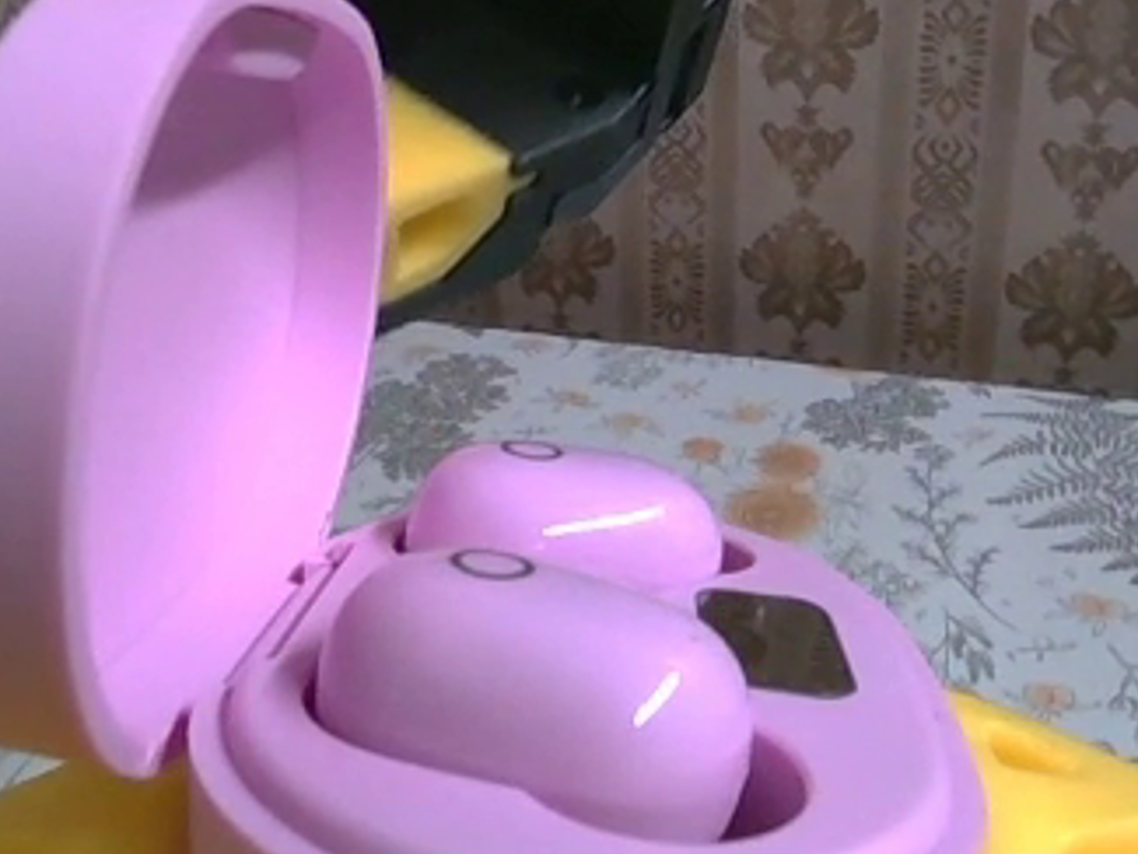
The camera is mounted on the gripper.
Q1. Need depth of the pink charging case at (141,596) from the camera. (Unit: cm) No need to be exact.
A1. It's roughly 7 cm from the lens.

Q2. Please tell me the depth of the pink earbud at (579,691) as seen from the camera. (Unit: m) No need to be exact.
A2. About 0.06 m.

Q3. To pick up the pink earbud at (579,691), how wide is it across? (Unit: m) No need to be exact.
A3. I'd estimate 0.01 m.

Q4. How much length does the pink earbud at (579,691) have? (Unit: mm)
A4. Maybe 20 mm.

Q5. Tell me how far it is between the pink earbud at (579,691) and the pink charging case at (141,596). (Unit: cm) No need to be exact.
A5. That's roughly 3 cm.

